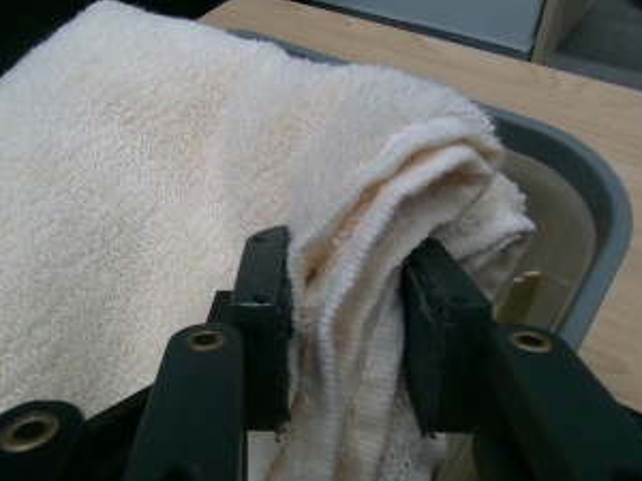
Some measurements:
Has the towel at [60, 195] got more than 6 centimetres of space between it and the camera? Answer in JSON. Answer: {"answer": true}
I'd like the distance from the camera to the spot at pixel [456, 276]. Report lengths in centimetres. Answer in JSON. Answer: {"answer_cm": 8.1}
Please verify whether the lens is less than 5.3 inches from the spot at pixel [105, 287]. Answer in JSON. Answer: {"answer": true}
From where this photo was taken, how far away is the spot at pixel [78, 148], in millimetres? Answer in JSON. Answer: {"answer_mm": 104}
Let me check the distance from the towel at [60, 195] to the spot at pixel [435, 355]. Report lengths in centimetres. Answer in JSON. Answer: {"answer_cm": 8.3}
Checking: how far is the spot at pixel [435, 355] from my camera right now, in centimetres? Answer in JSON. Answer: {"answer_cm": 7.6}
